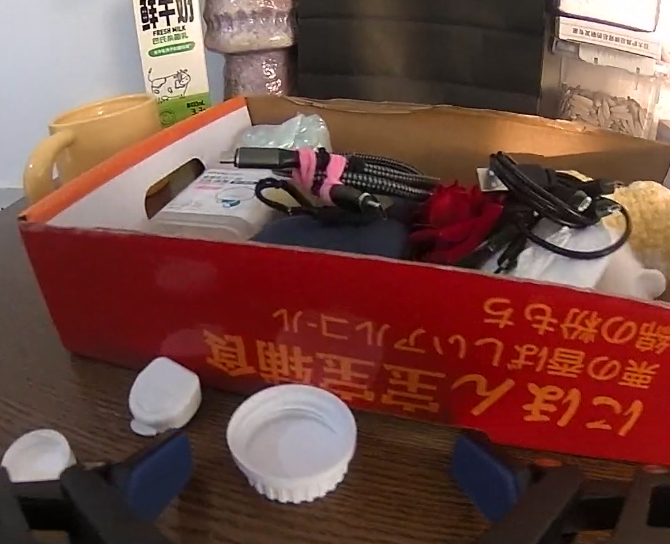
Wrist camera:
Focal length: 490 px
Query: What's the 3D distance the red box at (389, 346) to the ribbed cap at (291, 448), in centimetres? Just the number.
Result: 4.4
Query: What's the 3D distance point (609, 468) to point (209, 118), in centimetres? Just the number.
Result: 29.7
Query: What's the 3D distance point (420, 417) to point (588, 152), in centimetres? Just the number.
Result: 24.1
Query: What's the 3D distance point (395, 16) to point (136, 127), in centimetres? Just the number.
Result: 27.6
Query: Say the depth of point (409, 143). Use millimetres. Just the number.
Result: 333
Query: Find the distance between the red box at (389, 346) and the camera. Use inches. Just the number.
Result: 5.7
